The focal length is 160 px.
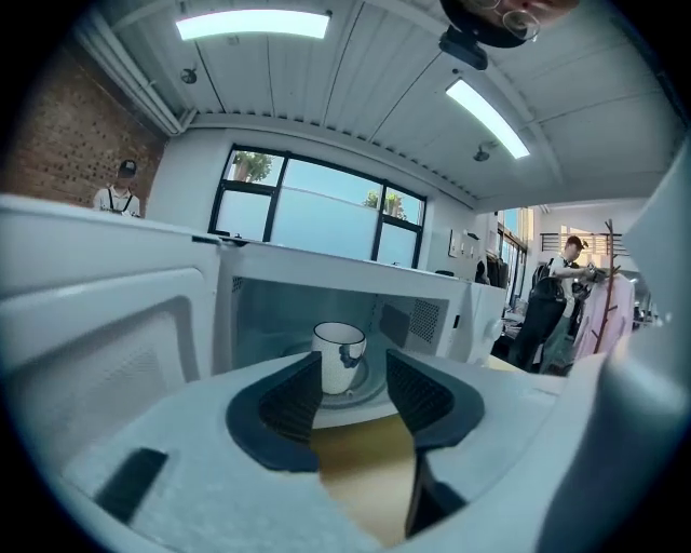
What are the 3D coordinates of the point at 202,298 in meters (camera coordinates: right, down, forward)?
(-0.104, 0.017, 0.094)

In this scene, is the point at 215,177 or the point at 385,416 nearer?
the point at 385,416

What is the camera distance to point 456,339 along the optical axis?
0.769 ft

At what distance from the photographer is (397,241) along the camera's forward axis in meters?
2.809

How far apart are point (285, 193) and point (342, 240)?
3.714 ft

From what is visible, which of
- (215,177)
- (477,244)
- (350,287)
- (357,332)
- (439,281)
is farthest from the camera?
(477,244)

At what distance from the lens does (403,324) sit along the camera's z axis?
322 mm

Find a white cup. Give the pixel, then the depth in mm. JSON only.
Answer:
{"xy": [337, 355], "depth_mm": 196}

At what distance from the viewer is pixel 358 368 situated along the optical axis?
0.989 ft

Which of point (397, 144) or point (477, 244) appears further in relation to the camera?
point (477, 244)

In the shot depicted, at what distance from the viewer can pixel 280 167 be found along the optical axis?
213.9 cm

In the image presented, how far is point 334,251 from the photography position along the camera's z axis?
2.502 m

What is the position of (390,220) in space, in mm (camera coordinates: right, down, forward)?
(734, -952, 2711)

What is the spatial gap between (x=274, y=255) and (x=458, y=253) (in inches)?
113.56

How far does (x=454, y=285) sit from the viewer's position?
217 millimetres

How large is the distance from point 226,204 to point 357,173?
7.022 feet

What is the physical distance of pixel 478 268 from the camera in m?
2.846

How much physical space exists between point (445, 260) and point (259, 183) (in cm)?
306.9
